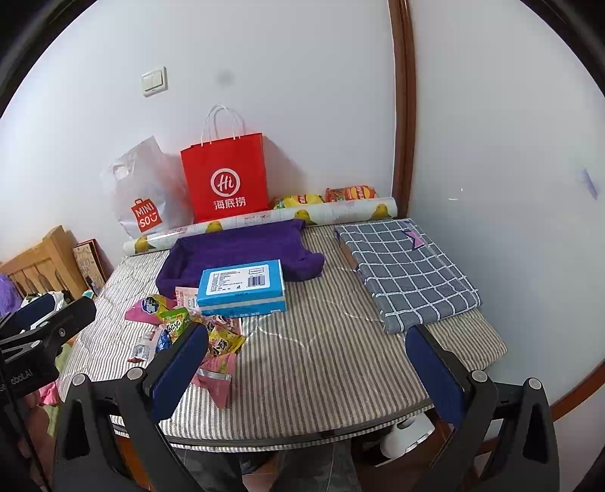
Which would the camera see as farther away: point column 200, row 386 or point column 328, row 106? Point column 328, row 106.
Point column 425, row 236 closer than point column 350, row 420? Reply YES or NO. NO.
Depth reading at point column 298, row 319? Approximately 393 mm.
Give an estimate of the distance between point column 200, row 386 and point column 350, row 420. Approximately 210 mm.
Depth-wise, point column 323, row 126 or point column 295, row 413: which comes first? Point column 295, row 413.
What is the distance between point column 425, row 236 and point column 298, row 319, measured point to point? Approximately 391 mm.
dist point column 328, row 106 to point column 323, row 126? Approximately 73 mm.
